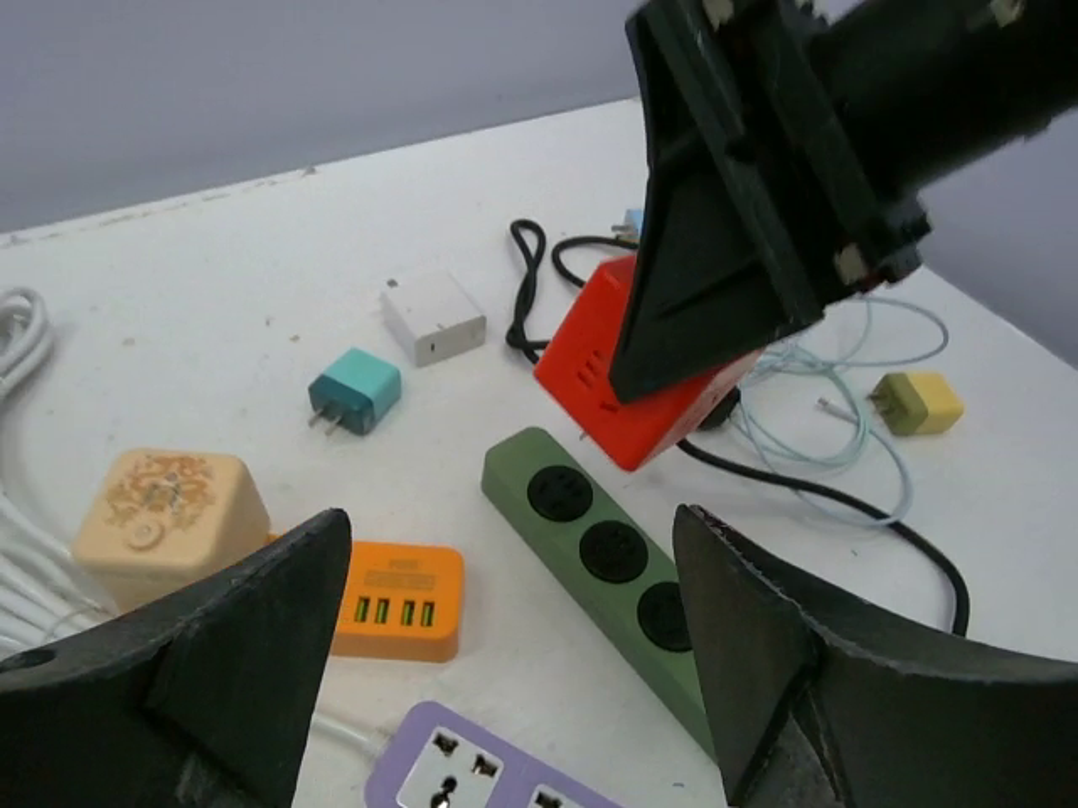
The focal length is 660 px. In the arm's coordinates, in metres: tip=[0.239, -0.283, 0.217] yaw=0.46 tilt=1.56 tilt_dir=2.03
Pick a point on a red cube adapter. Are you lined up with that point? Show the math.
Red cube adapter: pixel (637, 430)
Where the gripper would land if lowered vertically: (491, 736)
Offset right in the picture: about 0.045 m
Offset up in the picture: about 0.071 m
Picture right, in the arm's axes = (cos(yaw), sin(yaw)) = (cos(0.46), sin(0.46)) = (0.896, 0.444)
Picture up, in the arm's axes = (-sin(yaw), cos(yaw)) = (-0.444, 0.896)
Move = offset right * picture right + offset up * picture up = 0.045 * (0.896, 0.444) + 0.071 * (-0.444, 0.896) = (0.009, 0.084) m
New position = tip + move = (0.239, -0.283) + (0.009, 0.084) = (0.248, -0.199) m
Distance to move = sqrt(0.009^2 + 0.084^2) = 0.084 m
Lined up (within 0.02 m)? 0.084 >= 0.02, so no
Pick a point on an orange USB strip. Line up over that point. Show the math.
Orange USB strip: pixel (401, 601)
Where the gripper would land if lowered vertically: (491, 736)
Offset right in the picture: about -0.047 m
Offset up in the picture: about 0.059 m
Picture right, in the arm's axes = (cos(yaw), sin(yaw)) = (cos(0.46), sin(0.46)) = (0.896, 0.444)
Picture up, in the arm's axes = (-sin(yaw), cos(yaw)) = (-0.444, 0.896)
Move = offset right * picture right + offset up * picture up = -0.047 * (0.896, 0.444) + 0.059 * (-0.444, 0.896) = (-0.068, 0.032) m
New position = tip + move = (0.239, -0.283) + (-0.068, 0.032) = (0.171, -0.251) m
Distance to move = sqrt((-0.068)^2 + 0.032^2) = 0.075 m
Lined up before moving (within 0.02 m)? 0.075 >= 0.02, so no
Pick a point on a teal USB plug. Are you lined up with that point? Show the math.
Teal USB plug: pixel (357, 388)
Where the gripper would land if lowered vertically: (491, 736)
Offset right in the picture: about -0.092 m
Offset up in the picture: about 0.195 m
Picture right, in the arm's axes = (cos(yaw), sin(yaw)) = (cos(0.46), sin(0.46)) = (0.896, 0.444)
Picture up, in the arm's axes = (-sin(yaw), cos(yaw)) = (-0.444, 0.896)
Move = offset right * picture right + offset up * picture up = -0.092 * (0.896, 0.444) + 0.195 * (-0.444, 0.896) = (-0.169, 0.134) m
New position = tip + move = (0.239, -0.283) + (-0.169, 0.134) = (0.070, -0.149) m
Distance to move = sqrt((-0.169)^2 + 0.134^2) = 0.216 m
Lined up (within 0.02 m)? 0.216 >= 0.02, so no
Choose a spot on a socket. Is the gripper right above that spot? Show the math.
Socket: pixel (600, 556)
Where the gripper would land if lowered vertically: (491, 736)
Offset right in the picture: about 0.052 m
Offset up in the picture: about 0.088 m
Picture right, in the arm's axes = (cos(yaw), sin(yaw)) = (cos(0.46), sin(0.46)) = (0.896, 0.444)
Picture up, in the arm's axes = (-sin(yaw), cos(yaw)) = (-0.444, 0.896)
Move = offset right * picture right + offset up * picture up = 0.052 * (0.896, 0.444) + 0.088 * (-0.444, 0.896) = (0.008, 0.102) m
New position = tip + move = (0.239, -0.283) + (0.008, 0.102) = (0.247, -0.181) m
Distance to move = sqrt(0.008^2 + 0.102^2) = 0.102 m
Lined up (within 0.02 m)? 0.102 >= 0.02, so no
